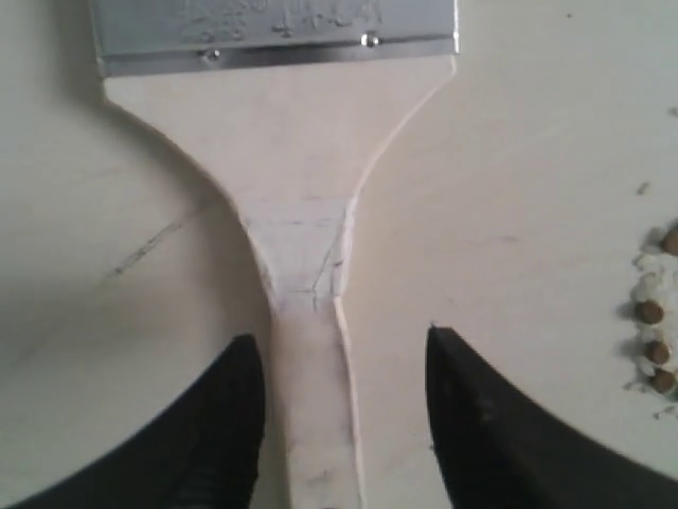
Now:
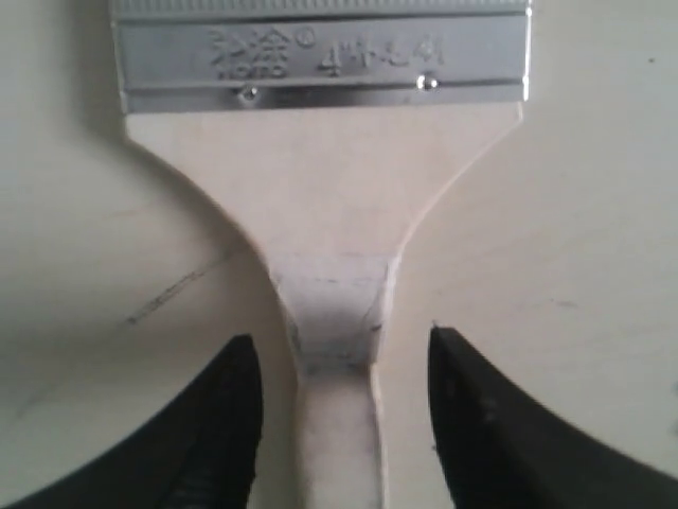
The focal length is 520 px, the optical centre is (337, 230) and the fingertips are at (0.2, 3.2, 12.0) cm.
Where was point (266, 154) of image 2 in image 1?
[231, 110]
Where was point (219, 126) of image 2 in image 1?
[188, 86]
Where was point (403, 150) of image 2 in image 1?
[352, 102]
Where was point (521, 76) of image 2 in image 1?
[452, 32]
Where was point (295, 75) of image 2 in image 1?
[252, 37]
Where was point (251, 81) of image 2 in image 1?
[214, 44]
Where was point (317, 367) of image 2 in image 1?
[287, 301]
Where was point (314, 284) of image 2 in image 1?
[281, 227]
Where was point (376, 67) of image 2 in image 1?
[324, 28]
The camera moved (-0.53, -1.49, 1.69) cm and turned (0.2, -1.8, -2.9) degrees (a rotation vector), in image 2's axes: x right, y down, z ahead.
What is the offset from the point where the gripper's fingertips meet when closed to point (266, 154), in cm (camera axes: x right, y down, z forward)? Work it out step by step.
Match in image 1: (231, 110)
Lens distortion: small
Corrected for the turn = (231, 110) rotated by (-0.2, 1.8, 2.9) degrees = (254, 108)
Parallax in y = 108 - 154 = -46 px
Pixels from centre = 108 - 230 = -122 px
Depth = (focal length × move down - pixels from centre × move ahead) / parallax = (520 × (-1.49) - (-122) × 1.69) / (-46) = (-774.8 - (-206.18)) / (-46) = -568.62 / (-46) = 12.4 cm
Right of the camera = (x - centre x) × depth / focal length = (266 - 337) × 12.4 / 520 = -1.7 cm
Down from the camera = (y - centre y) × depth / focal length = (154 - 230) × 12.4 / 520 = -1.8 cm
Offset = (right, down, depth) - fingertips = (-1.7, -1.8, 12.4) - (0.2, 3.2, 12.0) = (-1.9, -5.0, 0.4) cm
Between the fingers? no
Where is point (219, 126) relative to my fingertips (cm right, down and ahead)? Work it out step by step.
Match in image 1: (188, 86)
Lens distortion: small
Corrected for the turn = (188, 86) rotated by (-0.2, 1.8, 2.9) degrees = (213, 82)
Parallax in y = 82 - 126 = -44 px
Pixels from centre = 82 - 230 = -148 px
Depth = (focal length × move down - pixels from centre × move ahead) / parallax = (520 × (-1.49) - (-148) × 1.69) / (-44) = (-774.8 - (-250.12)) / (-44) = -524.68 / (-44) = 11.9 cm
Right of the camera = (x - centre x) × depth / focal length = (219 - 337) × 11.9 / 520 = -2.7 cm
Down from the camera = (y - centre y) × depth / focal length = (126 - 230) × 11.9 / 520 = -2.4 cm
Offset = (right, down, depth) - fingertips = (-2.7, -2.4, 11.9) - (0.2, 3.2, 12.0) = (-2.9, -5.6, -0.1) cm
Between the fingers? no
